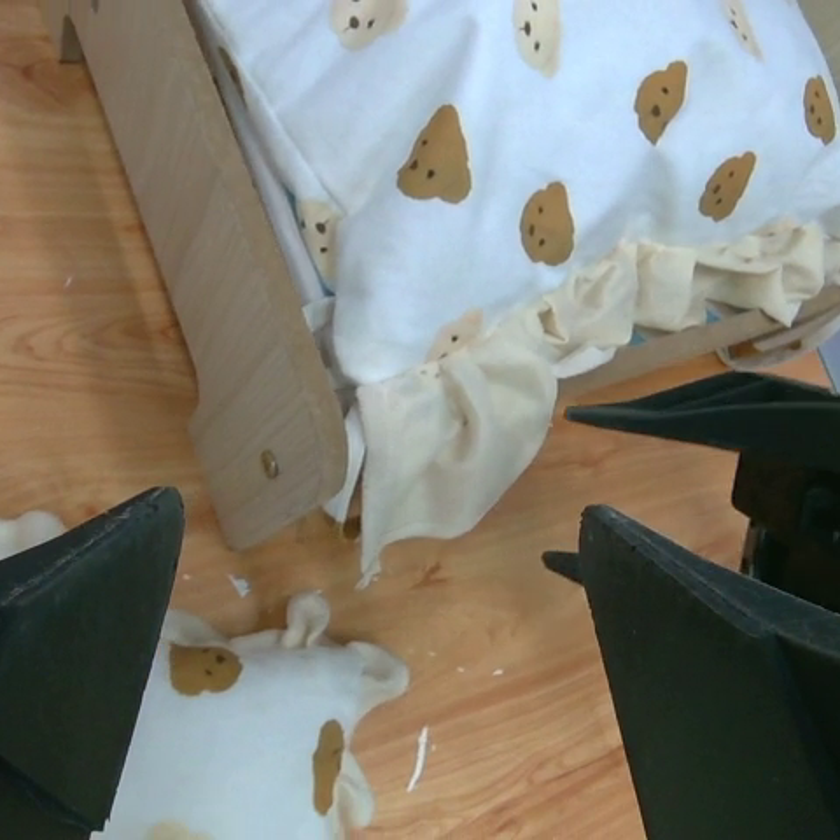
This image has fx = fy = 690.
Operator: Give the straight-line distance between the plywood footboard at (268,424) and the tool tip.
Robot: About 13.9 cm.
